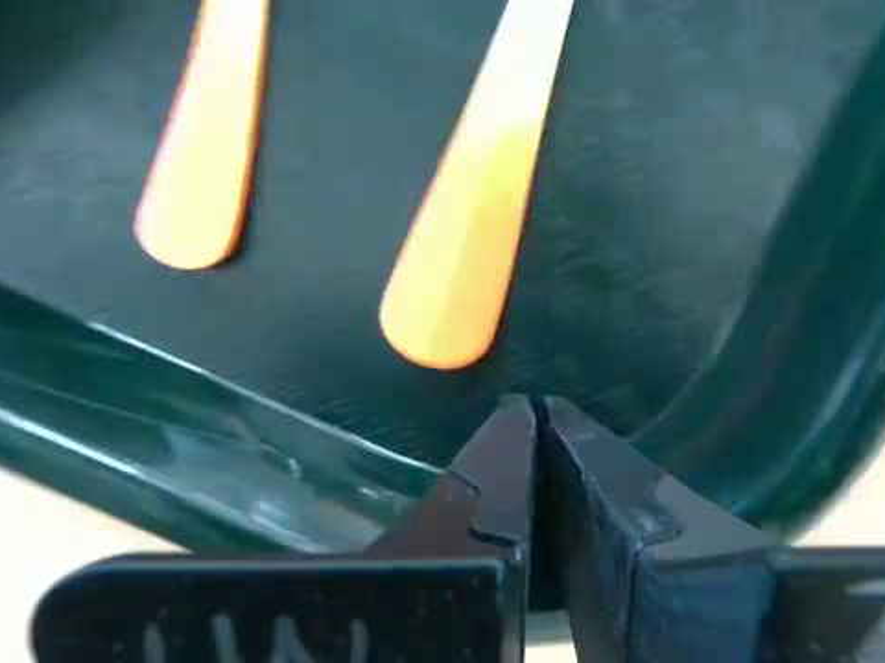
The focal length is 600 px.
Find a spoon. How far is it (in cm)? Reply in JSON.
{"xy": [190, 209], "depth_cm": 12.2}
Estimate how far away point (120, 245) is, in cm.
12.4
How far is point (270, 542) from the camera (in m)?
0.120
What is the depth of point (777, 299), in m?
0.119
